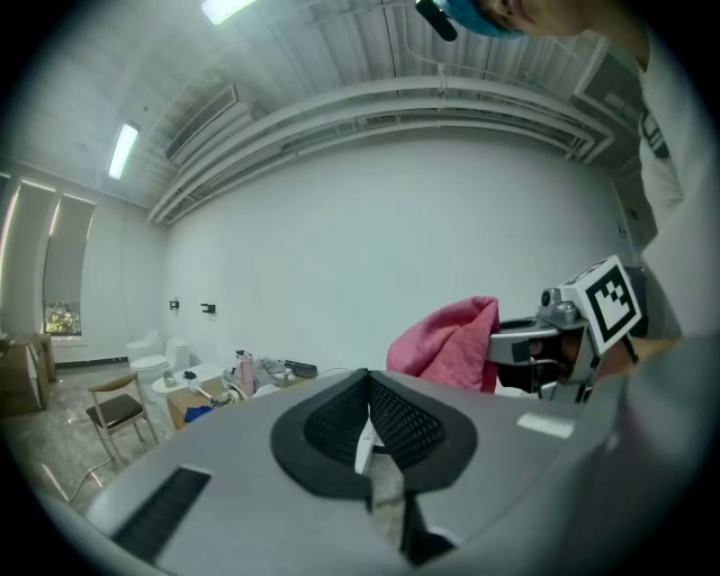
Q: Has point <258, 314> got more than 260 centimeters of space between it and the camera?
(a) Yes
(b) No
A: b
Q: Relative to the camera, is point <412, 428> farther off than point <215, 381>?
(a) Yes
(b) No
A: b
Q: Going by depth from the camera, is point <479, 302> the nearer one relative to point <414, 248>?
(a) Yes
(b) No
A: a
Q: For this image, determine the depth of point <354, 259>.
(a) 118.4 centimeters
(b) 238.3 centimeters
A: a
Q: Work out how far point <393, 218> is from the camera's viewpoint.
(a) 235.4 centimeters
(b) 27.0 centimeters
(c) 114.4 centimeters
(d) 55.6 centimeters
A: c
